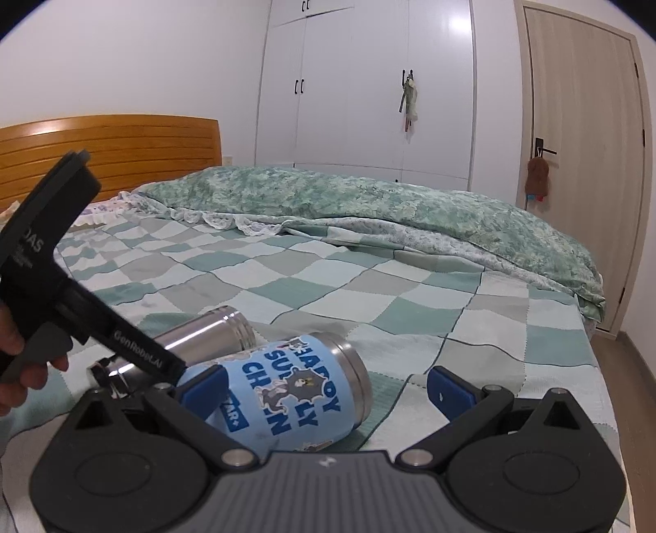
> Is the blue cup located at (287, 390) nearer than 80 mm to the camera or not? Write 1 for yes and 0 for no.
0
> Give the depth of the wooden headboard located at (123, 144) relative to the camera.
1306 mm.
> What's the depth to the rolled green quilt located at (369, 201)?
756 mm.
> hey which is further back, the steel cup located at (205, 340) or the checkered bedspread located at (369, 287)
The checkered bedspread.
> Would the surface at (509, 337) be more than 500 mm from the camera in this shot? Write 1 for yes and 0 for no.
0
